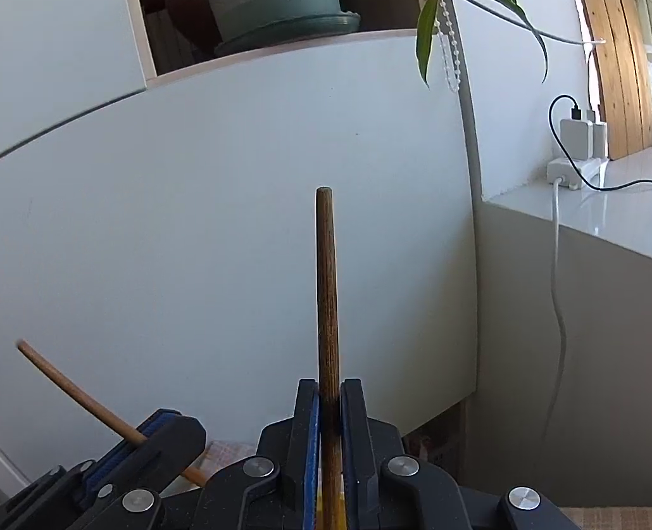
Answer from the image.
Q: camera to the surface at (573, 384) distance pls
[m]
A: 0.367 meters
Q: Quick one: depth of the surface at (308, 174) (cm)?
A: 34.6 centimeters
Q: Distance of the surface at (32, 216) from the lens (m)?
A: 0.250 meters
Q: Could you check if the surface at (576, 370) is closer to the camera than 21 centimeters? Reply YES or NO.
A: NO
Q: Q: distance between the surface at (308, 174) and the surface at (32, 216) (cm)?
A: 24.6 centimeters
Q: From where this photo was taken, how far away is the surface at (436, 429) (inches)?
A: 25.4 inches
